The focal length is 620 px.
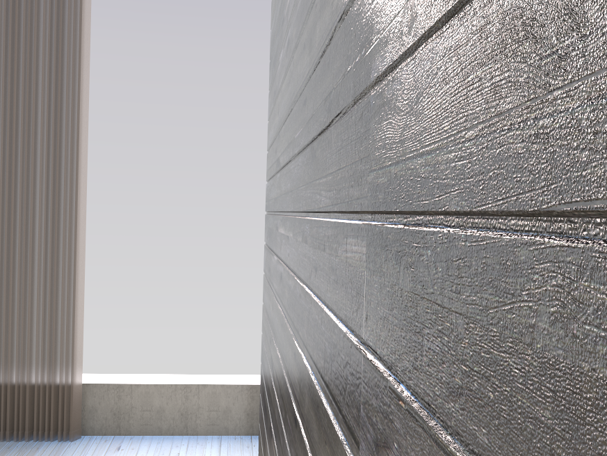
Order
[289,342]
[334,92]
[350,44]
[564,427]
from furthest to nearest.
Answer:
[289,342] → [334,92] → [350,44] → [564,427]

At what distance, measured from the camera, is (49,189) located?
294 centimetres

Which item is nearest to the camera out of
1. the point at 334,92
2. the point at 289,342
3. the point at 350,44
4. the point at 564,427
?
the point at 564,427

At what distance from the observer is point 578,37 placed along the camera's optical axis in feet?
0.79

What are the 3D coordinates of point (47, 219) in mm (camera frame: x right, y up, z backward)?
(-1231, 40, -2932)

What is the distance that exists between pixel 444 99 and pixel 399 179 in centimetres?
11

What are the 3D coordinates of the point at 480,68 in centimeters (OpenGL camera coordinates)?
(10, 9, -34)

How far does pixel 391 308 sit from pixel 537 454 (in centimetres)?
24

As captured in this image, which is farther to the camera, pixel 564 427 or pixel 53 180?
pixel 53 180

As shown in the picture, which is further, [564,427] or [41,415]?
[41,415]

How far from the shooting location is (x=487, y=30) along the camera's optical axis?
327mm

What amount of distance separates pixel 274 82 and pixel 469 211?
1890 millimetres

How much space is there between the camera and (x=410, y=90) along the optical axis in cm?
47

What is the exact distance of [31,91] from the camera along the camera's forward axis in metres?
2.91

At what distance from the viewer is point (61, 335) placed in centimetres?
294

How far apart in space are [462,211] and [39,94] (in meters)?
2.97

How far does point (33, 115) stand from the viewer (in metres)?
2.90

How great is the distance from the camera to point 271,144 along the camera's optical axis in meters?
2.31

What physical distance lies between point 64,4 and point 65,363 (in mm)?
1726

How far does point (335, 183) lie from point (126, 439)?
8.65ft

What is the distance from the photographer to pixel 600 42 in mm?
227

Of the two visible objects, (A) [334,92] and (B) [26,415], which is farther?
(B) [26,415]

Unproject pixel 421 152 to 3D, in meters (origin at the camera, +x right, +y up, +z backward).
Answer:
(0.08, 0.05, -0.44)
